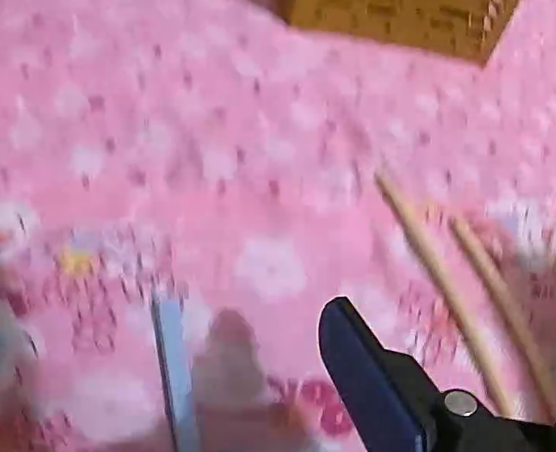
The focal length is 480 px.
Query: Tell me the distance from the viewpoint to the thin pale-blue utensil at column 183, row 428. Round it.
Result: 13 centimeters
Query: Compute the depth of the table at column 5, row 89 in camera coordinates. Round it.
Result: 17 centimeters
Query: Find the depth of the point at column 499, row 139. Round it.
Result: 25 centimeters
Query: Could you estimate how far the point at column 444, row 352 is from the camera? Round it.
Result: 17 centimeters
Query: Where along the depth axis is the point at column 242, row 242, counting from the camera? Round it.
Result: 17 centimeters
Query: Check whether the distance from the camera to the point at column 509, row 231 is below 40 centimeters. Reply YES or NO.
Result: YES
Query: What margin of depth does the point at column 62, row 61 have over the point at column 355, row 409? Round it.
Result: 9 centimeters
